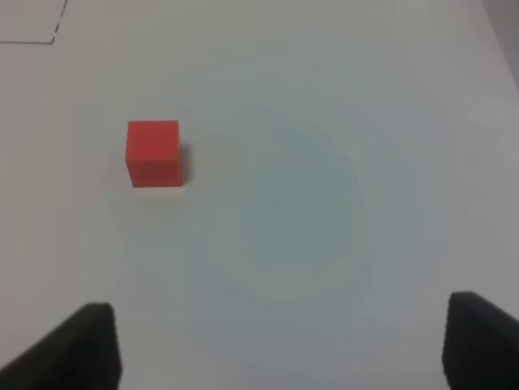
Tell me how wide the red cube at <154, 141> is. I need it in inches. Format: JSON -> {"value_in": 1.6}
